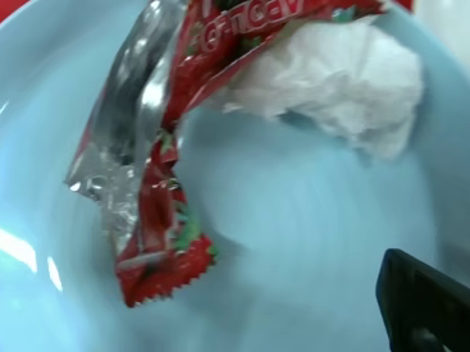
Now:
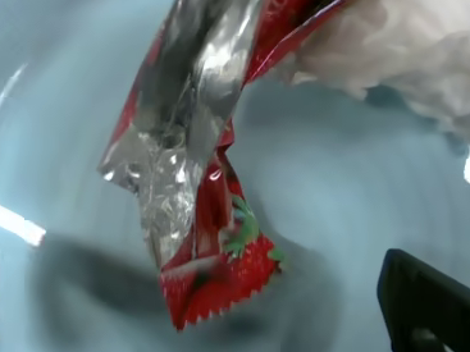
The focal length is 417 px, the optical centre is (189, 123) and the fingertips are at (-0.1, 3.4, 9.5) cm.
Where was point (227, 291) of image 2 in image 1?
[171, 278]
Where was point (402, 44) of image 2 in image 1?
[304, 79]
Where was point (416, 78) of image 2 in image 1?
[316, 106]
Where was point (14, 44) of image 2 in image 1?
out of view
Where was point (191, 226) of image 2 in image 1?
[136, 225]
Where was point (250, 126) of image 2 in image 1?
[196, 147]
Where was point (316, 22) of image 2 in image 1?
[241, 63]
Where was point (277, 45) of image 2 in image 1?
[208, 81]
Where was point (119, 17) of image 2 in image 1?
[83, 63]
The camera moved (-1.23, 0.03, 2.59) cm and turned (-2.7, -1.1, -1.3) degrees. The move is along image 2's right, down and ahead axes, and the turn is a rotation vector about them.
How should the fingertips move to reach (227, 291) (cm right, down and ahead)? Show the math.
In image 1: (171, 278)
Lens distortion: small
With the camera's turn undone = (171, 278) rotated by (2.7, 1.1, 1.3) degrees = (176, 256)
Parallax in x = 176 - 227 = -51 px
Pixels from centre = 176 - 189 = -13 px
Depth = (focal length × move right - pixels from centre × move ahead) / parallax = (417 × (-1.23) - (-13) × 2.59) / (-51) = (-512.91 - (-33.67)) / (-51) = -479.24 / (-51) = 9.4 cm
Right of the camera = (x - centre x) × depth / focal length = (227 - 189) × 9.4 / 417 = 0.9 cm
Down from the camera = (y - centre y) × depth / focal length = (291 - 123) × 9.4 / 417 = 3.8 cm
From the fingertips = (right, down, depth) - fingertips = (0.9, 3.8, 9.4) - (-0.1, 3.4, 9.5) = (1.0, 0.4, -0.1) cm
Between the fingers? yes
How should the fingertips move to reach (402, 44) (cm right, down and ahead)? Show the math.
In image 1: (304, 79)
Lens distortion: small
With the camera's turn undone = (304, 79) rotated by (2.7, 1.1, 1.3) degrees = (315, 61)
Parallax in x = 315 - 402 = -87 px
Pixels from centre = 315 - 189 = 126 px
Depth = (focal length × move right - pixels from centre × move ahead) / parallax = (417 × (-1.23) - 126 × 2.59) / (-87) = (-512.91 - 326.34) / (-87) = -839.25 / (-87) = 9.6 cm
Right of the camera = (x - centre x) × depth / focal length = (402 - 189) × 9.6 / 417 = 4.9 cm
Down from the camera = (y - centre y) × depth / focal length = (44 - 123) × 9.6 / 417 = -1.8 cm
From the fingertips = (right, down, depth) - fingertips = (4.9, -1.8, 9.6) - (-0.1, 3.4, 9.5) = (5.0, -5.2, 0.1) cm
Between the fingers? no
